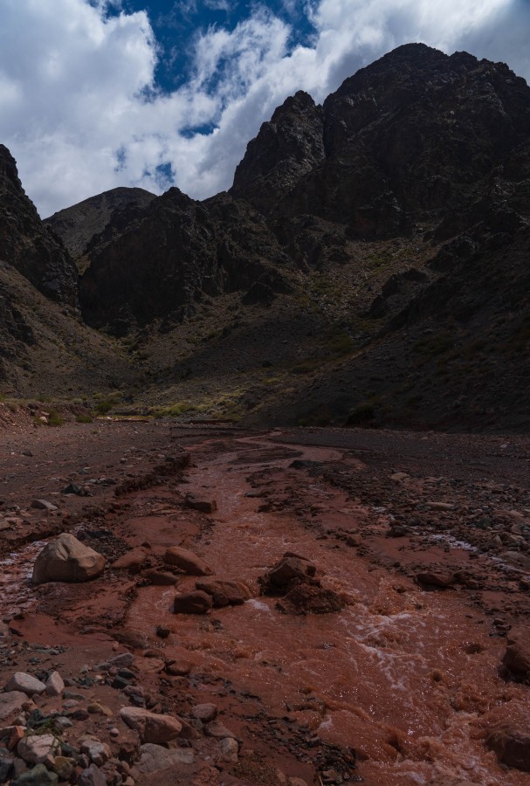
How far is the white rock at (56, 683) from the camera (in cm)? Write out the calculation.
Endpoints: (55, 670), (55, 696)
Actual span ≈ 21.1 cm
Apparent span = 696 - 670 = 26 px
Focal length ≈ 530 px
Depth = focal length * actual span / apparent span = 530 * 21.1 / 26 = 430.1 cm
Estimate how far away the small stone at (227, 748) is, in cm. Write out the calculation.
Endpoints: (229, 737), (230, 763)
Actual span ≈ 20.7 cm
Apparent span = sqrt((230 - 229)^2 + (763 - 737)^2) = 26 px
Depth = focal length * actual span / apparent span = 530 * 20.7 / 26 = 422.0 cm
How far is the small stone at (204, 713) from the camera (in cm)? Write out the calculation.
Endpoints: (191, 713), (217, 713)
Actual span ≈ 23.7 cm
Apparent span = 217 - 191 = 26 px
Depth = focal length * actual span / apparent span = 530 * 23.7 / 26 = 483.1 cm
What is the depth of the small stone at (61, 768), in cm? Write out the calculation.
Endpoints: (62, 755), (62, 781)
Actual span ≈ 16.4 cm
Apparent span = 781 - 755 = 26 px
Depth = focal length * actual span / apparent span = 530 * 16.4 / 26 = 334.3 cm
